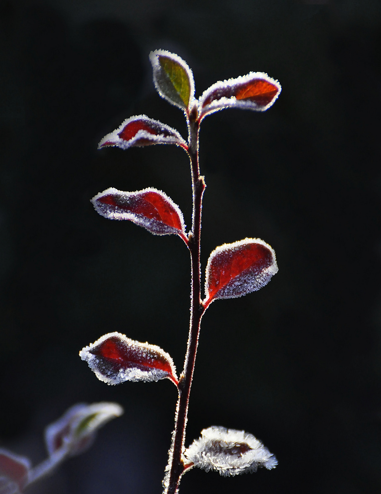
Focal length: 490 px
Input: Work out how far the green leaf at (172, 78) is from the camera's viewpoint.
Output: 10.9 centimetres.
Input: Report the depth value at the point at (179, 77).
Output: 10.9 centimetres.
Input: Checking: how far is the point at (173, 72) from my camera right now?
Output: 10.9 centimetres.
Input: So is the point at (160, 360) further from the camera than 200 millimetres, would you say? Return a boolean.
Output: False
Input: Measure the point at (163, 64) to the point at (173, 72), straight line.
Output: 0.3 centimetres.
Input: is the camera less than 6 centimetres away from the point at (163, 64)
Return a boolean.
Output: False
